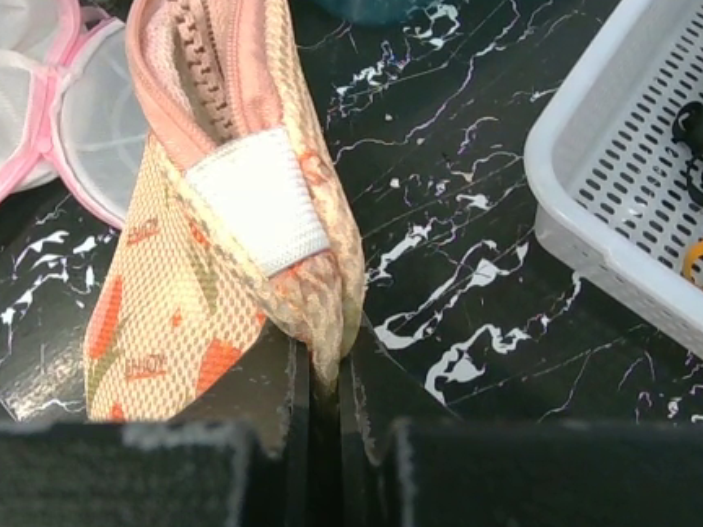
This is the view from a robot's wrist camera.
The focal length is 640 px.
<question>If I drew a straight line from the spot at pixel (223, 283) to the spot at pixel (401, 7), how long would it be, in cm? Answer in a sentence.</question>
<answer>Between the spot at pixel (223, 283) and the spot at pixel (401, 7), the distance is 32.3 centimeters.</answer>
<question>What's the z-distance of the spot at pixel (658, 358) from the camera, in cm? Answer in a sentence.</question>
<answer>From the lens, the spot at pixel (658, 358) is about 39.1 centimeters away.</answer>
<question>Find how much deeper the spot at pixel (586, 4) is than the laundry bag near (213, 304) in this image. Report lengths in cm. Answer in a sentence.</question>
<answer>The spot at pixel (586, 4) sits deeper in the scene than the laundry bag near (213, 304), by 30.0 centimeters.</answer>
